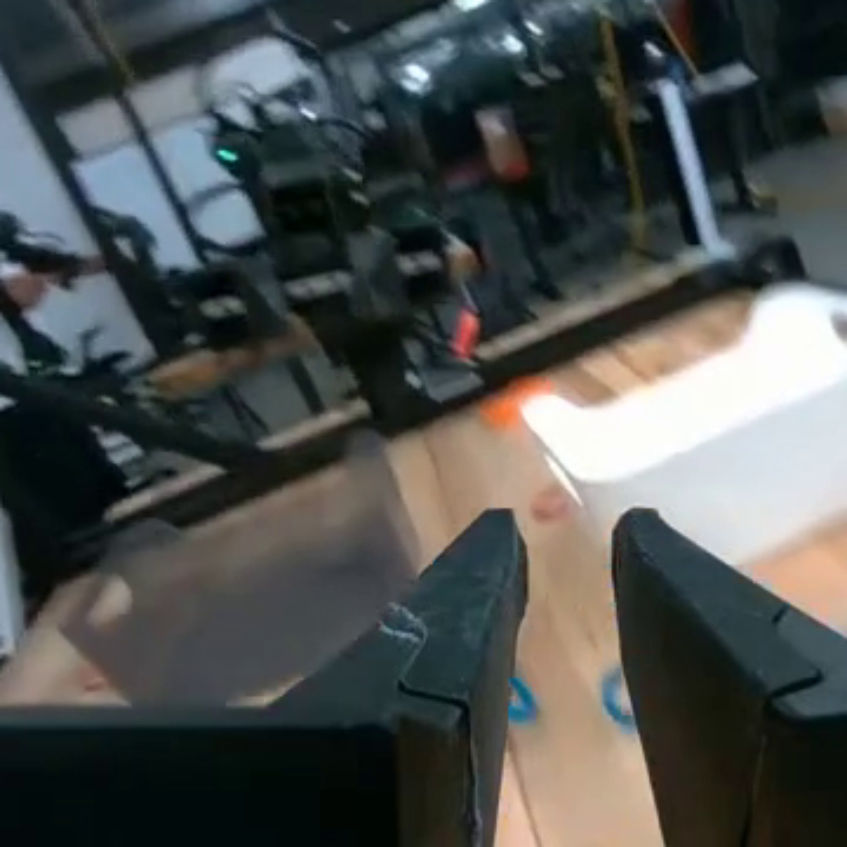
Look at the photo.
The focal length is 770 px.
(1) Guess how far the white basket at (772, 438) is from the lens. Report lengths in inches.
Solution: 14.1 inches.
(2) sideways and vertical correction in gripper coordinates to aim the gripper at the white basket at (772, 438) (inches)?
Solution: Right: 4.4 inches and down: 3.1 inches.
